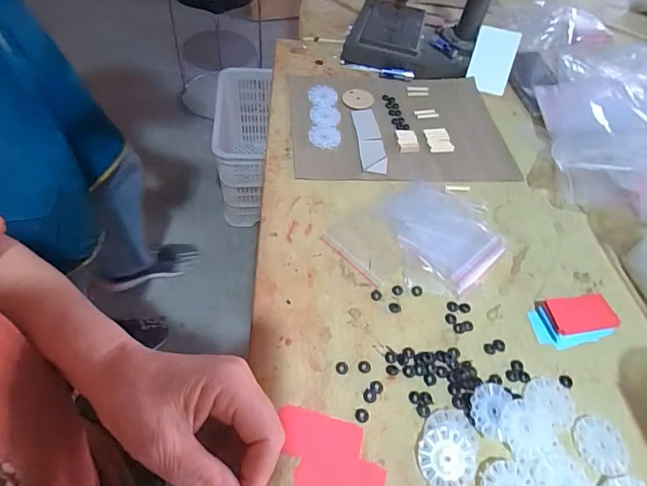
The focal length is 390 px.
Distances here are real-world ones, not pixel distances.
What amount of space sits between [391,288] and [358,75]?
35.9cm

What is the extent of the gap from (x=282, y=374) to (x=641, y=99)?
54.5cm

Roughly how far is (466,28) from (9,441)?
698mm

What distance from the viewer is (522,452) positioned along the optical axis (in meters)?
0.30

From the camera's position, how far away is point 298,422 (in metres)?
0.30

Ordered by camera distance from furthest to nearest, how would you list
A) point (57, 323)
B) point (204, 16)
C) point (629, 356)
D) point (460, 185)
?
point (204, 16)
point (460, 185)
point (629, 356)
point (57, 323)

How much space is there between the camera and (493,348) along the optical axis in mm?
351

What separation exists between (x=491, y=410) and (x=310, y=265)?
191mm

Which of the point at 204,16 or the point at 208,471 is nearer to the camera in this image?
the point at 208,471

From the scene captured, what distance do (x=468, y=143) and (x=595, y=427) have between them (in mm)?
339

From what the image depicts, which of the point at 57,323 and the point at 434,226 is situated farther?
the point at 434,226

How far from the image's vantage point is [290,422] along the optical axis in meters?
0.30

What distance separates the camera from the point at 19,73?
0.42 meters

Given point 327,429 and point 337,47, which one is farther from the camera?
point 337,47

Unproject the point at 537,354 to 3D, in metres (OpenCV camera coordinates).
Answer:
(0.189, 0.097, 0.353)

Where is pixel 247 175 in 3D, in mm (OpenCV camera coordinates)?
(-218, -195, 1121)

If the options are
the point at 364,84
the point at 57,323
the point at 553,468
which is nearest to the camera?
the point at 57,323

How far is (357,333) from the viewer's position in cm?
34.6

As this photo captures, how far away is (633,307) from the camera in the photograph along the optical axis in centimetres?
39.3

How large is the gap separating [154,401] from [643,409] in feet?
1.26

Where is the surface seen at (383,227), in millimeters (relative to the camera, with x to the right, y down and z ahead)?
(62, -17, 410)

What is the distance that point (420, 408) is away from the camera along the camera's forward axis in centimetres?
31.5

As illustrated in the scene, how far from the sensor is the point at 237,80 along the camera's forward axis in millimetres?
1301
